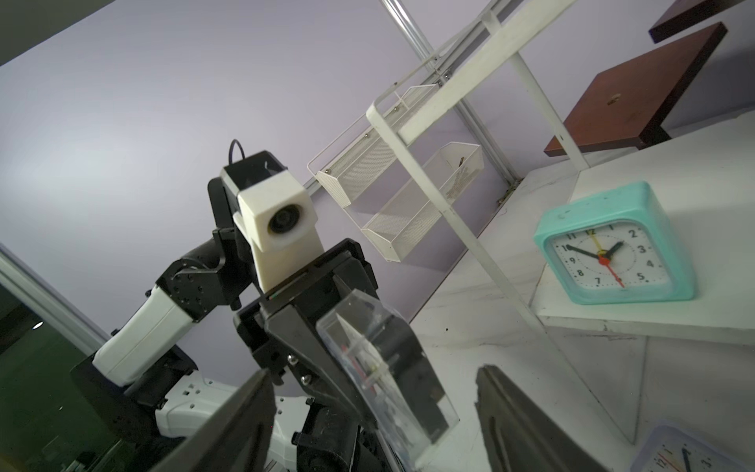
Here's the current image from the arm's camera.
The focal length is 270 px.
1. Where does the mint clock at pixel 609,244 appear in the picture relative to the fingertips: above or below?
The mint clock at pixel 609,244 appears above the fingertips in the picture.
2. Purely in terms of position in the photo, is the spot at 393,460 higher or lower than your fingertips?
The spot at 393,460 is lower in the photo.
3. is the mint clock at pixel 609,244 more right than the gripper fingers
yes
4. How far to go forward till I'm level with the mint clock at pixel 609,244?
Around 8.1 centimeters to go.
